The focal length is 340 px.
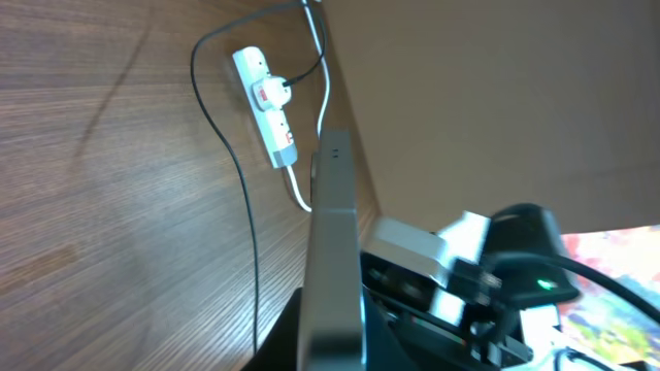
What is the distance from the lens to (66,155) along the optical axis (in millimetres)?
313

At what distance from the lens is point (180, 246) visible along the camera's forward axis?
401mm

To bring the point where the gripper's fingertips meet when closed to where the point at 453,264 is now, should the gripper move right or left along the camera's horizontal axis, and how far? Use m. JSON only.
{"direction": "right", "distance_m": 0.058}

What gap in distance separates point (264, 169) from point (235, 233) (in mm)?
127

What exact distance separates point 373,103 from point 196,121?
550mm

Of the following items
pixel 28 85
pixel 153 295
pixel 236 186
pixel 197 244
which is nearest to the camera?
pixel 28 85

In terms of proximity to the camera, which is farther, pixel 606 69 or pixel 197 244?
pixel 606 69

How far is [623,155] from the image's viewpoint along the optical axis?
723 mm

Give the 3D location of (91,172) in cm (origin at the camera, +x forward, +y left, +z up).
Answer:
(32.8, 23.7, 1.3)

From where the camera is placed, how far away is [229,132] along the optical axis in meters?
0.51

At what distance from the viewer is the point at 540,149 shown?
0.78 metres

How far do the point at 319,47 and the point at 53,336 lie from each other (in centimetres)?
73.7

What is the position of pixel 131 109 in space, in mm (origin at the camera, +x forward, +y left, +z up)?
(376, 226, 87)

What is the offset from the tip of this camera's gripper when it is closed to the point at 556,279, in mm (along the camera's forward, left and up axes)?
(111, -141, -25)

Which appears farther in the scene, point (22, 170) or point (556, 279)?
point (22, 170)

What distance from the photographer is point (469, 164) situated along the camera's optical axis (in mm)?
853

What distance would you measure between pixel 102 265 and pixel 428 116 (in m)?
0.75

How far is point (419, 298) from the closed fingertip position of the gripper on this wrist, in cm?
10.0

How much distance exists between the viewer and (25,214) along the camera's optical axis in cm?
27.9

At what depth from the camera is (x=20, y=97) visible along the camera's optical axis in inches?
11.43

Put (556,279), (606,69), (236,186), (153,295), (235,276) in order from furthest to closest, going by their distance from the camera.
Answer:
(606,69), (236,186), (235,276), (153,295), (556,279)

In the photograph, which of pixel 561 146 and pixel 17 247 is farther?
pixel 561 146

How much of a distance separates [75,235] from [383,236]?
0.986ft

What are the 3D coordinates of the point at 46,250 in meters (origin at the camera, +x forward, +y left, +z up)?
(0.287, 0.246, -0.056)

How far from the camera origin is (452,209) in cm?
91.1

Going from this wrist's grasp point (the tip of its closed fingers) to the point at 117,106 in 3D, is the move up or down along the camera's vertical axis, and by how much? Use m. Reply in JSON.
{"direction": "up", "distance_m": 0.121}

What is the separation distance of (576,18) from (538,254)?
72.3cm
